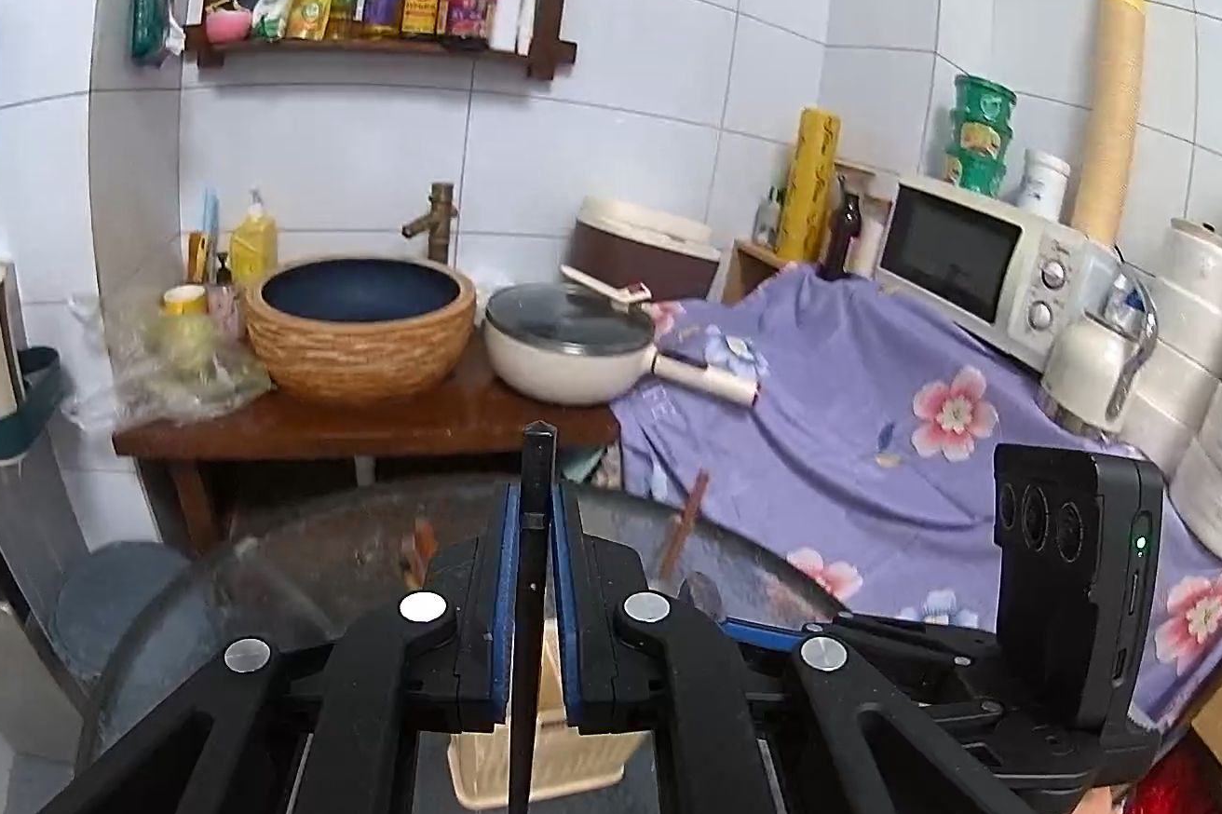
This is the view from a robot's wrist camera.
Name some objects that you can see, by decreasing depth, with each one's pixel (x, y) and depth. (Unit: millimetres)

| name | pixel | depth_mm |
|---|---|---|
| yellow soap bottle | [252, 254] | 985 |
| white frying pan | [587, 342] | 858 |
| green plastic container | [975, 172] | 830 |
| green plastic container | [980, 100] | 781 |
| brown woven basin | [329, 330] | 744 |
| white microwave | [1012, 278] | 714 |
| beige plastic basket | [566, 762] | 317 |

